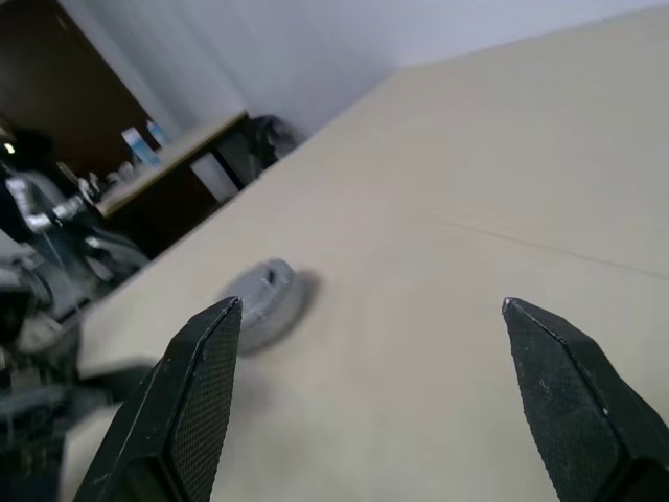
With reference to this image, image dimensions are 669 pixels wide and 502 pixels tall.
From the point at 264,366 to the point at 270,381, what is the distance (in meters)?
0.02

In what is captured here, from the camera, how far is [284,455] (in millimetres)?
221

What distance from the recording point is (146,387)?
0.07 metres

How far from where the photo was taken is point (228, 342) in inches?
3.62

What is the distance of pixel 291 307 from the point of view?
322mm

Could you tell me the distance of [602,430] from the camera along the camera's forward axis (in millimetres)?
64

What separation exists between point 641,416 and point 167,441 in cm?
7.4

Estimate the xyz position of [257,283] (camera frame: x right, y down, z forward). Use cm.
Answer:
(-5.9, 2.9, 34.8)

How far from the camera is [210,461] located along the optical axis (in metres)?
0.08

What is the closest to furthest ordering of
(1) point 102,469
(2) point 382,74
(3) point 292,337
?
(1) point 102,469
(3) point 292,337
(2) point 382,74

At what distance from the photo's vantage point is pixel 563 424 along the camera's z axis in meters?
0.07

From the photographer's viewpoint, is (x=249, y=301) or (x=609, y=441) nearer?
(x=609, y=441)

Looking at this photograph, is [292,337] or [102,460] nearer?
[102,460]

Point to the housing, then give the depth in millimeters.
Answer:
(263, 304), 317 millimeters

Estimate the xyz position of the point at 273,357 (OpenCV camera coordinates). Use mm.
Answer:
(-39, 78, 296)

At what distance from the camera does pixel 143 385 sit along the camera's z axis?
0.231 ft

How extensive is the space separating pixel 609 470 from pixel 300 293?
278 millimetres
